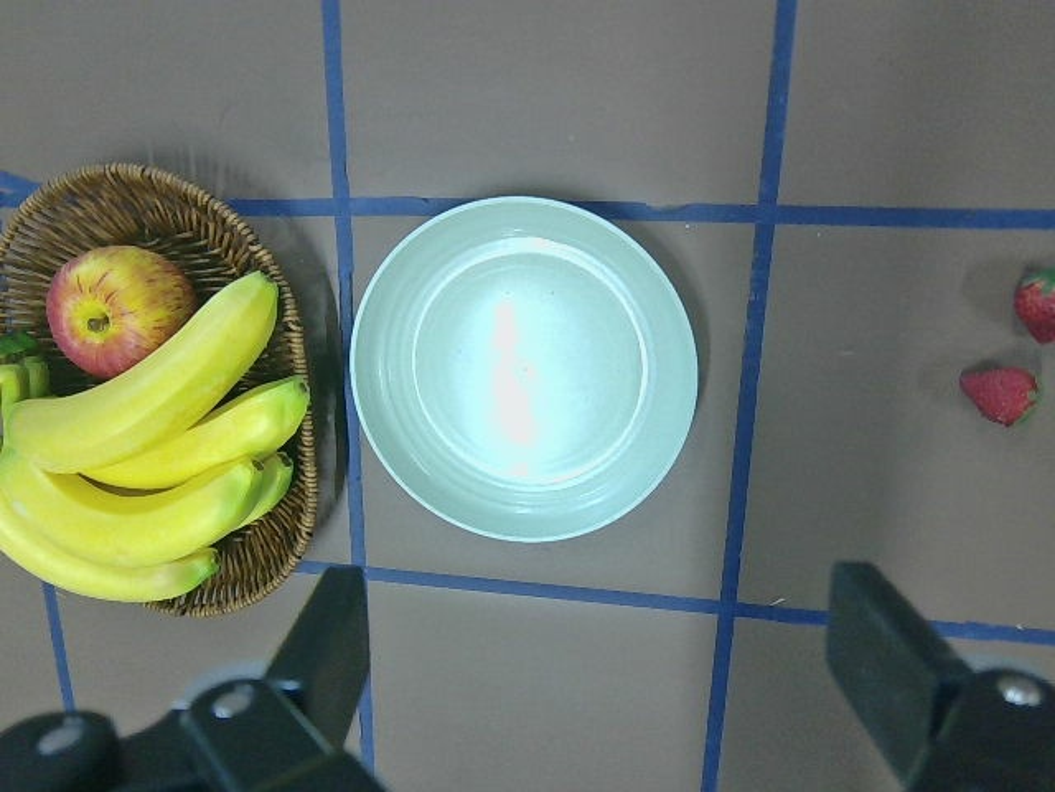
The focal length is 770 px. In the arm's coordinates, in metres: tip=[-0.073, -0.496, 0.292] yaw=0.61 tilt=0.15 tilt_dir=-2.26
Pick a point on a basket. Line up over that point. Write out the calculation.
Basket: pixel (119, 202)
Going straight down, the gripper lands at: (645, 340)
Gap right in the image ≈ -0.301 m
Gap up in the image ≈ 0.080 m
Image right, in the arm's axes = (cos(yaw), sin(yaw)) = (cos(0.61), sin(0.61)) = (0.820, 0.573)
Image up, in the arm's axes = (-sin(yaw), cos(yaw)) = (-0.573, 0.820)
Move = gap right × image right + gap up × image up = -0.301 × (0.820, 0.573) + 0.080 × (-0.573, 0.820) = (-0.293, -0.107) m
Target = tip + move = (-0.073, -0.496) + (-0.293, -0.107) = (-0.366, -0.603) m
Distance to move = √((-0.293)² + (-0.107)²) = 0.312 m
Lined up before moving (within 0.02 m)? 0.312 ≥ 0.02, so no
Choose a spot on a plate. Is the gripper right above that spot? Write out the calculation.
Plate: pixel (521, 362)
Going straight down, the gripper lands at: (645, 340)
Gap right in the image ≈ -0.071 m
Gap up in the image ≈ -0.014 m
Image right, in the arm's axes = (cos(yaw), sin(yaw)) = (cos(0.61), sin(0.61)) = (0.820, 0.573)
Image up, in the arm's axes = (-sin(yaw), cos(yaw)) = (-0.573, 0.820)
Move = gap right × image right + gap up × image up = -0.071 × (0.820, 0.573) + (-0.014) × (-0.573, 0.820) = (-0.050, -0.052) m
Target = tip + move = (-0.073, -0.496) + (-0.050, -0.052) = (-0.123, -0.548) m
Distance to move = √((-0.050)² + (-0.052)²) = 0.072 m
Lined up (within 0.02 m)? 0.072 ≥ 0.02, so no
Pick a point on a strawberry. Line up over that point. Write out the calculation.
Strawberry: pixel (1006, 395)
Going straight down, the gripper lands at: (645, 340)
Gap right in the image ≈ 0.183 m
Gap up in the image ≈ -0.023 m
Image right, in the arm's axes = (cos(yaw), sin(yaw)) = (cos(0.61), sin(0.61)) = (0.820, 0.573)
Image up, in the arm's axes = (-sin(yaw), cos(yaw)) = (-0.573, 0.820)
Move = gap right × image right + gap up × image up = 0.183 × (0.820, 0.573) + (-0.023) × (-0.573, 0.820) = (0.163, 0.086) m
Target = tip + move = (-0.073, -0.496) + (0.163, 0.086) = (0.090, -0.410) m
Distance to move = √(0.163² + 0.086²) = 0.184 m
Lined up before moving (within 0.02 m)? 0.184 ≥ 0.02, so no
